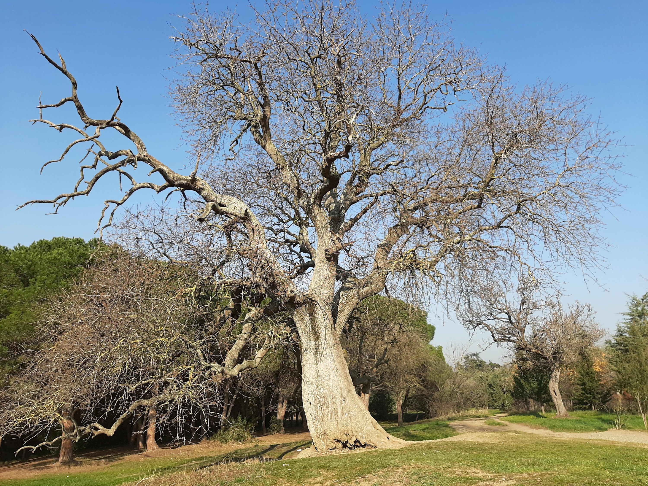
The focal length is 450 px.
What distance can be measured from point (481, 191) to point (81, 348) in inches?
395

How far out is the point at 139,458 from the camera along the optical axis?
1873 cm

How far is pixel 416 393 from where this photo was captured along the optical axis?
33875 millimetres

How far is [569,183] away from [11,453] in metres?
25.7

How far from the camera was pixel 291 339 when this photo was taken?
463 inches

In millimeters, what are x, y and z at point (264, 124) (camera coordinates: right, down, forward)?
(-1689, -3399, 12883)

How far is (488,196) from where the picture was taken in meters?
11.2

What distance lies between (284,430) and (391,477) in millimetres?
23734

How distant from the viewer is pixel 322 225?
12.5 metres

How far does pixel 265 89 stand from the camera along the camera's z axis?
12.6m

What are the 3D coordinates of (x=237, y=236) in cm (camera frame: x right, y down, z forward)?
(-219, -16, 1145)

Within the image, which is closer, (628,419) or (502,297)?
(502,297)

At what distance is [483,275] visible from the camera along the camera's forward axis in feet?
35.4

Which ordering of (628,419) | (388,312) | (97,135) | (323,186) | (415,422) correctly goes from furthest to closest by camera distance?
(415,422) > (628,419) > (388,312) > (323,186) > (97,135)

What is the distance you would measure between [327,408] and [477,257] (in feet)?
16.7

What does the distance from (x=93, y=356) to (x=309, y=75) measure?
350 inches

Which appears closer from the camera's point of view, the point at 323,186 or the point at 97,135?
the point at 97,135

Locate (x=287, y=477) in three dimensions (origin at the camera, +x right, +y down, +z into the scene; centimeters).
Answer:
(-65, 418, 803)

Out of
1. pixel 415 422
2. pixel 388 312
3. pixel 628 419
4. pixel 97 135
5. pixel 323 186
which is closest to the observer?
pixel 97 135

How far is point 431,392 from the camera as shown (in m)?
33.8

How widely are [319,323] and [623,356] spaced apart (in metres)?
18.3

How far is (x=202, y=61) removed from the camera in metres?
12.0
